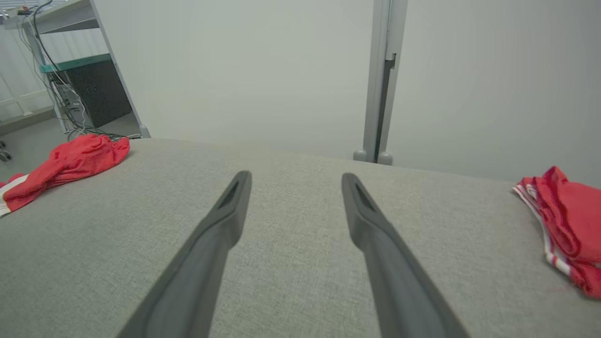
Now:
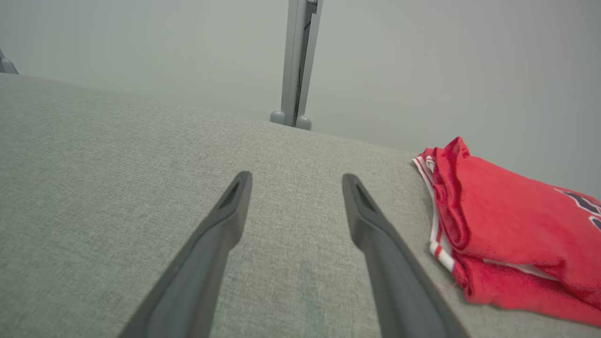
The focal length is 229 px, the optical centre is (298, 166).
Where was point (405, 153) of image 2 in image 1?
[503, 183]
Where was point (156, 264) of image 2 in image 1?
[348, 266]
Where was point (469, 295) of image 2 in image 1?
[588, 292]
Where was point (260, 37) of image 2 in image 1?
[345, 93]
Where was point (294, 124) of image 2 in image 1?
[375, 160]
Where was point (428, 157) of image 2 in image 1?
[528, 185]
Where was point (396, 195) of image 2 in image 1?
[506, 218]
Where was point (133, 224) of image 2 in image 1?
[321, 241]
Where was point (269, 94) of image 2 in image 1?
[352, 136]
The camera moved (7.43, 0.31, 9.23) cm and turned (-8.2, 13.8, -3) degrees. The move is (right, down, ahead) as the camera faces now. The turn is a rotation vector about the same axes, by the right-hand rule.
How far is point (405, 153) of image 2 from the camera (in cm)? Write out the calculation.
Match in image 1: (503, 183)
Lens distortion: too large to triangulate
Depth ≈ 29.6 cm
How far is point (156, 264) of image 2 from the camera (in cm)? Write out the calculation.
Match in image 1: (348, 266)
Lens distortion: small
Without the rotation = (348, 266) rotated by (8.2, -13.8, 3) degrees = (287, 228)
Shift in x = 287 − 156 = 131 px
Pixels from centre = 287 − 298 = -11 px
Depth = (focal length × move right − pixels from centre × move ahead) / shift = (229 × 7.43 − (-11) × 9.23) / 131 = (1701.47 − (-101.53)) / 131 = 1803 / 131 = 13.8 cm
